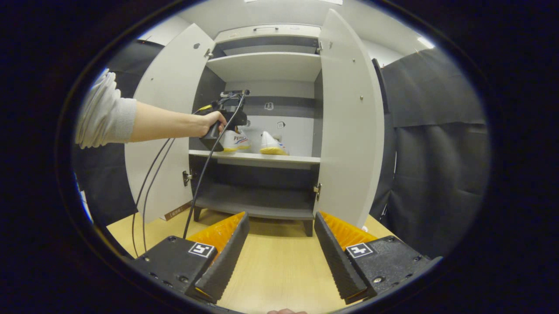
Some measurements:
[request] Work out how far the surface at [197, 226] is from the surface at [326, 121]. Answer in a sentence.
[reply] The actual distance between the surface at [197, 226] and the surface at [326, 121] is close to 23.9 in.
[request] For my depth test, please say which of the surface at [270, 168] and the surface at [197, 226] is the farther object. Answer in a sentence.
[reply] From the camera's viewpoint, the farther of the surface at [270, 168] and the surface at [197, 226] is the surface at [270, 168].
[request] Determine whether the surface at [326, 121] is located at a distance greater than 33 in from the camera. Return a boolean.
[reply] False
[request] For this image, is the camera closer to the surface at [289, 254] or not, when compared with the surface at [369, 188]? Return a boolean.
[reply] False
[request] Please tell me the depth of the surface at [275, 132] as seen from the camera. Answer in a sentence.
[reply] The camera depth at the surface at [275, 132] is 26.3 in.
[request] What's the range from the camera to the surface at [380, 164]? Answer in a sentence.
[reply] In camera coordinates, the surface at [380, 164] has a depth of 5.6 in.
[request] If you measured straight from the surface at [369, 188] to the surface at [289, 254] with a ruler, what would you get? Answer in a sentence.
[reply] The segment joining the surface at [369, 188] and the surface at [289, 254] has a length of 13.8 in.
